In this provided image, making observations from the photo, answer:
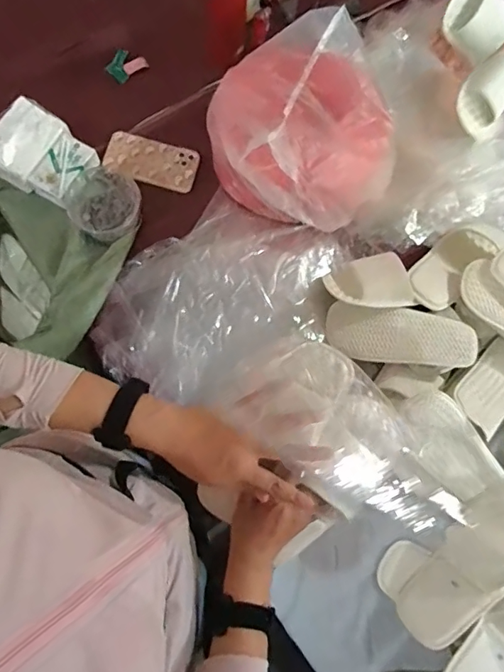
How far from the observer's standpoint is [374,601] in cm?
68.6

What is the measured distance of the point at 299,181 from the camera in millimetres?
639

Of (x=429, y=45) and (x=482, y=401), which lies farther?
(x=429, y=45)

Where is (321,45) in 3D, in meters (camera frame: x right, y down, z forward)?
(0.105, -0.441, 0.707)

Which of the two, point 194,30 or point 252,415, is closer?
point 252,415

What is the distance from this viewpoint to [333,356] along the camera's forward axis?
19.53 inches

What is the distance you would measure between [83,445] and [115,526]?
0.643ft

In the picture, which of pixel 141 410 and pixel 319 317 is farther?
pixel 319 317

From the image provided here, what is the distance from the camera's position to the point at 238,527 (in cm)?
48.6

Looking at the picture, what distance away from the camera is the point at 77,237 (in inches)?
29.86

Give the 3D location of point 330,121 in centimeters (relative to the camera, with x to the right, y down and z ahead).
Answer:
(11.8, -32.3, 70.1)

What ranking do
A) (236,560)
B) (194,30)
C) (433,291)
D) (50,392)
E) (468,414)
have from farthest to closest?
(194,30) → (433,291) → (468,414) → (236,560) → (50,392)

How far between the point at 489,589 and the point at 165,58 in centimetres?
99.8

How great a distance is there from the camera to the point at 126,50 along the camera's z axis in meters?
0.881

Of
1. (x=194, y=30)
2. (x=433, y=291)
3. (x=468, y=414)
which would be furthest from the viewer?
(x=194, y=30)

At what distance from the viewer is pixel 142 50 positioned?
2.857 ft

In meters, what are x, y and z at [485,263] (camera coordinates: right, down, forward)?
(0.371, -0.114, 0.737)

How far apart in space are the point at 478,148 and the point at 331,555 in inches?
27.81

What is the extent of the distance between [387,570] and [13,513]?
23.31 inches

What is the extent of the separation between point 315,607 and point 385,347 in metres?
0.401

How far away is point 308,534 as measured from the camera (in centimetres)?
54.7

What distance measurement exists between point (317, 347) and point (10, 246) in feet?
2.317

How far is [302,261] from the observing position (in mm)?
782
